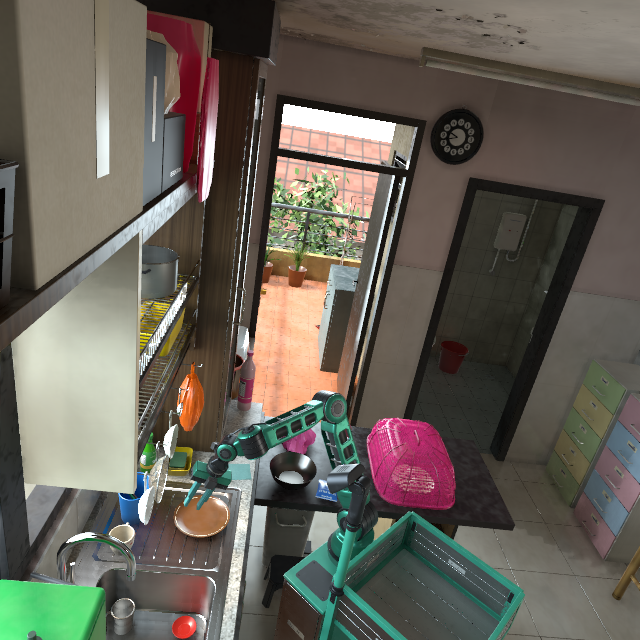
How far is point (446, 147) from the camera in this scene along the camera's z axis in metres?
3.011

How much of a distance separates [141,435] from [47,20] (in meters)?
1.031

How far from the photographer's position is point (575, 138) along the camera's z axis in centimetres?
304.1

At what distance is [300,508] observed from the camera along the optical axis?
225.4 cm

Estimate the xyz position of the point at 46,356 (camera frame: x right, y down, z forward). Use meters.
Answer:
(-0.611, 0.082, 1.132)

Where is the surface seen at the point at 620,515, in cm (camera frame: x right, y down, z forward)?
(185.8, 120.9, 313.1)

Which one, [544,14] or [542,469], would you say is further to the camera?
[542,469]

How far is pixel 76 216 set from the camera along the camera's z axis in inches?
26.29

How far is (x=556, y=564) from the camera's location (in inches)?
123.44

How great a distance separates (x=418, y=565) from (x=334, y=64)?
8.359ft

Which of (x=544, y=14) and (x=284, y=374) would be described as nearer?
(x=544, y=14)

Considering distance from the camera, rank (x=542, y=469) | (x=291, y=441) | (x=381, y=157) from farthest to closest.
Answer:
(x=381, y=157)
(x=542, y=469)
(x=291, y=441)

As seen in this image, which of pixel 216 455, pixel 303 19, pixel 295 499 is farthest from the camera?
pixel 295 499

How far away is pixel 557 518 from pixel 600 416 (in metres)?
0.771

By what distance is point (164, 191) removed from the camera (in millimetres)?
1167

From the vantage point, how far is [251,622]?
248.0 centimetres

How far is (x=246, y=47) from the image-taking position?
1586mm

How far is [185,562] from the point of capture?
5.725 feet

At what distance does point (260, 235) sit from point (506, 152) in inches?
62.38

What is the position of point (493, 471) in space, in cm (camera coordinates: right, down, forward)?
(132.8, 116.0, 387.8)

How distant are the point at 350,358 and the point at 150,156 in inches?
122.44

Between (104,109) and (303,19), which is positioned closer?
(104,109)

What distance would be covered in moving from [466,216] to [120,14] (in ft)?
9.047
